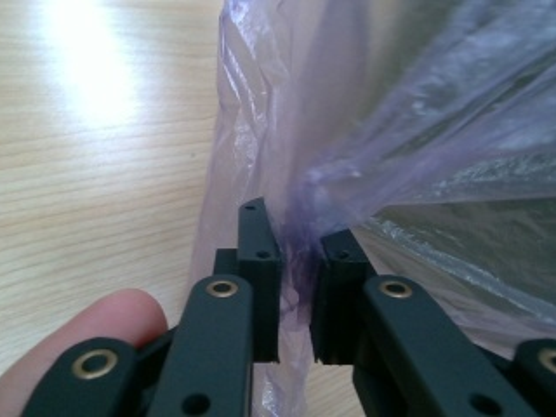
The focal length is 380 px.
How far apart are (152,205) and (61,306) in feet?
0.19

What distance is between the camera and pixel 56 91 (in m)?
0.20

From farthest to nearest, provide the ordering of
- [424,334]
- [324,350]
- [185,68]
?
[185,68], [324,350], [424,334]

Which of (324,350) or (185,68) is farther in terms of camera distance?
(185,68)

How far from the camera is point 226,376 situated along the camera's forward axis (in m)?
0.05

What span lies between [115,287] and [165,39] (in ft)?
0.65

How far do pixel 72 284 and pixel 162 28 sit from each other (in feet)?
0.70

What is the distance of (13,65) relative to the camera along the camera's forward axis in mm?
197

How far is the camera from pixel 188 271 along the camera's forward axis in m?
0.15

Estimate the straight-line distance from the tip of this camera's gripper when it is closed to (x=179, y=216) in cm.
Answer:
7.2

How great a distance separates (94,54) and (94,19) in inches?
1.76

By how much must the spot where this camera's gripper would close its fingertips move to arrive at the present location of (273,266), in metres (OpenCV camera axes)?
(-0.003, 0.005, -0.035)

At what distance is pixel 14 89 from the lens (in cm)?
18.6

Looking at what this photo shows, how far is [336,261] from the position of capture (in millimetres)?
79

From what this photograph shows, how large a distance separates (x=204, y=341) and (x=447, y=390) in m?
0.04

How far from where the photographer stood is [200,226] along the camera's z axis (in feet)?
0.55

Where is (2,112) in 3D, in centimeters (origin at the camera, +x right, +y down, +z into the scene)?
(-13.4, -4.7, 17.3)

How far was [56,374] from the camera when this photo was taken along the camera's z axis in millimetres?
52

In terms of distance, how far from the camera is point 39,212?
146 mm

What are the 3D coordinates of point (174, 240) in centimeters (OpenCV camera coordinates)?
(-4.5, 1.4, 15.9)

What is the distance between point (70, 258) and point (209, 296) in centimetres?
9.7

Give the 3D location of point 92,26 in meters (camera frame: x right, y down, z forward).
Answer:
(-0.126, -0.123, 0.246)

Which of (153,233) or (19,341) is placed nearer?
(19,341)

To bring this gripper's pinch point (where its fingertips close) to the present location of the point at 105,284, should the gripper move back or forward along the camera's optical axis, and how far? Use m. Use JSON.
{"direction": "forward", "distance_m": 0.023}

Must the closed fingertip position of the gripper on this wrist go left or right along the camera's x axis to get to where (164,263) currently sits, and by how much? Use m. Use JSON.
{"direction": "left", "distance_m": 0.048}

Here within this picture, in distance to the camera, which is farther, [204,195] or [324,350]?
[204,195]

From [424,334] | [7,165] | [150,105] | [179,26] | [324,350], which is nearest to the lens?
[424,334]
